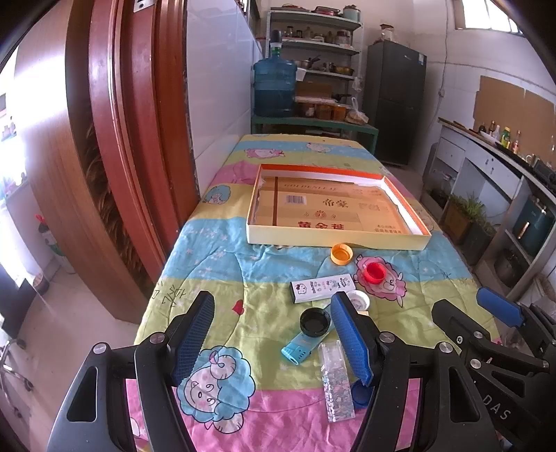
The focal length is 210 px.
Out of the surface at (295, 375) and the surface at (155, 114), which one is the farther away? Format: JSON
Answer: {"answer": "surface at (155, 114)"}
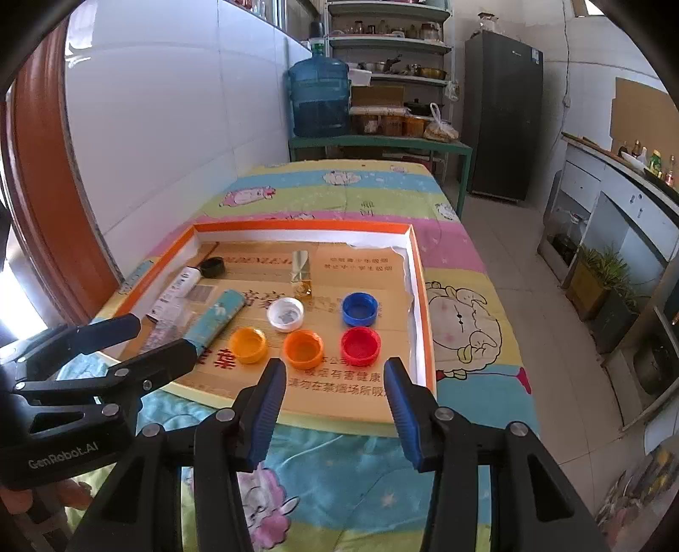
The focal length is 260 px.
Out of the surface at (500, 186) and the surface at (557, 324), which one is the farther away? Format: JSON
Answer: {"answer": "surface at (500, 186)"}
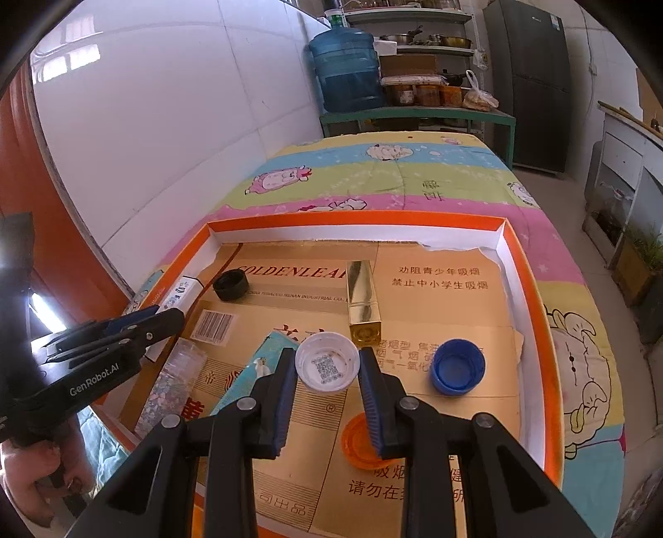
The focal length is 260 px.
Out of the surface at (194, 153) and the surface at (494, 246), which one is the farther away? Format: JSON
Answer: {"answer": "surface at (194, 153)"}
